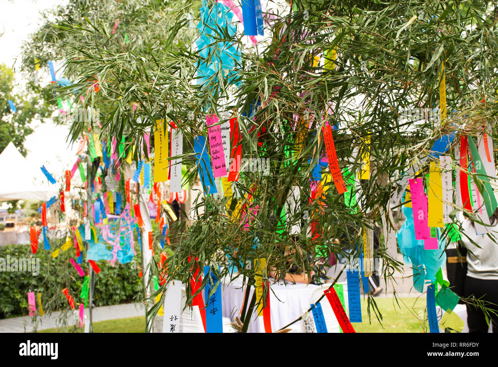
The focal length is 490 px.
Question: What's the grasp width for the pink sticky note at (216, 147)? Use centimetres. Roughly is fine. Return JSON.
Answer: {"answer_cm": 3}

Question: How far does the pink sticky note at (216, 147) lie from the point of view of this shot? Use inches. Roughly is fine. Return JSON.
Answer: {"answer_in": 53}

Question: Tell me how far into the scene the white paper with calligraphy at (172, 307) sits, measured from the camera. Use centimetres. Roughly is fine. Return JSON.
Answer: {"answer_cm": 132}

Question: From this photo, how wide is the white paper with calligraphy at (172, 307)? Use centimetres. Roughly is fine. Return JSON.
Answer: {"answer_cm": 5}

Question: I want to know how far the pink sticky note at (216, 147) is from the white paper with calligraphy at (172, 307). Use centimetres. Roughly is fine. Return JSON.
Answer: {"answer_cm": 45}

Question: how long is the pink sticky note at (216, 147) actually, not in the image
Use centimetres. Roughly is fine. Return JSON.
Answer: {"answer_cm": 17}

